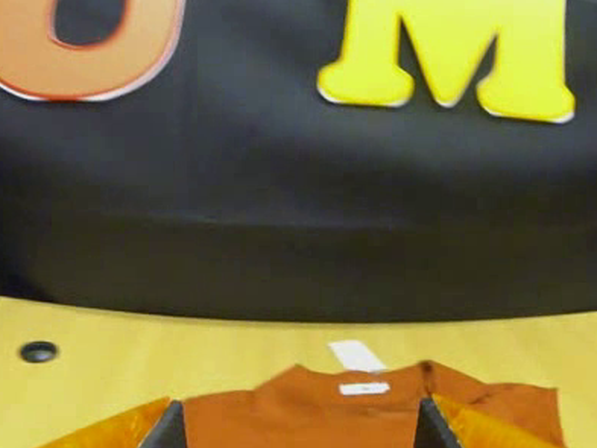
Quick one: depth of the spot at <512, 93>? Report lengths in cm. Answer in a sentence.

Relative to the camera, the spot at <512, 93> sits at a depth of 54.4cm.

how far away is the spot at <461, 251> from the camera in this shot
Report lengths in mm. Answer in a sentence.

Looking through the camera, the spot at <461, 251> is about 622mm away.

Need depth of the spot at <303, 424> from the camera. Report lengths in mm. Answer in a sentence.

The z-distance from the camera to the spot at <303, 424> is 431mm.

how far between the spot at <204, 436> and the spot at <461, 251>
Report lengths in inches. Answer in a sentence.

Going straight from the spot at <204, 436> to the spot at <461, 251> covers 16.4in.

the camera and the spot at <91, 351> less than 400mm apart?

no

